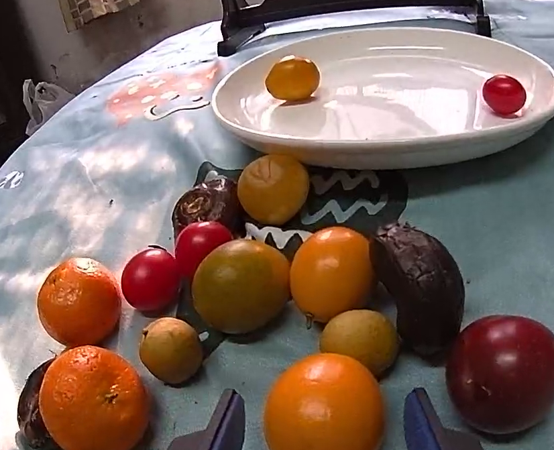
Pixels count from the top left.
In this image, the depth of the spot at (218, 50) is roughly 54.9 cm.
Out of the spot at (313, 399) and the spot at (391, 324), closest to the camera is the spot at (313, 399).
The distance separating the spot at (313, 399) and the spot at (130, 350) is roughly 11.1 cm.
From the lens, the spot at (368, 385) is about 10.9 cm away.
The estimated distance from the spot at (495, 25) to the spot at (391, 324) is 49.2 cm.
